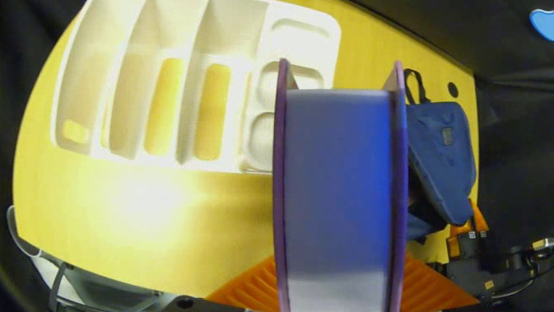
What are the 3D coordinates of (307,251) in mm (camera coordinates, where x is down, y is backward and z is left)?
(33, -75, -8)

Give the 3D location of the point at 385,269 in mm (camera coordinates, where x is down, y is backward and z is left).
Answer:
(41, -70, -31)

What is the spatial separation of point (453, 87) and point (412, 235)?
1.682 feet

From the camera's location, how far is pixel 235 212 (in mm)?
436

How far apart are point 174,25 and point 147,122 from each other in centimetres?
17.8

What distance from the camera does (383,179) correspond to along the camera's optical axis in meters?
0.073

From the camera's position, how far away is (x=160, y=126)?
0.408 metres

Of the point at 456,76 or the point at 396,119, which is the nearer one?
the point at 396,119

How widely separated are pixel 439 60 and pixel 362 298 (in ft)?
2.588

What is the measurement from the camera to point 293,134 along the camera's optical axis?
0.257 ft

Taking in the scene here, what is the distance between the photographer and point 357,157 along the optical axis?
7.5 centimetres

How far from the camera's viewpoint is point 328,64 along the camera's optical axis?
0.995 ft

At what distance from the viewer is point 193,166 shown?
0.423 metres

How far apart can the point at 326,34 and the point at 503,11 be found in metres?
0.380

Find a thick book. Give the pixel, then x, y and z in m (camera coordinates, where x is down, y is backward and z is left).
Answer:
[338, 208], at (0.018, -0.074, -0.017)

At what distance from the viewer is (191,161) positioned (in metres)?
0.426

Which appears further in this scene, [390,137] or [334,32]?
[334,32]

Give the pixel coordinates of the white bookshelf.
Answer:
(179,77)

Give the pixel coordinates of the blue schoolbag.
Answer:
(443, 159)

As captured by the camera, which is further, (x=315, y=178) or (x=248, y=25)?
(x=248, y=25)
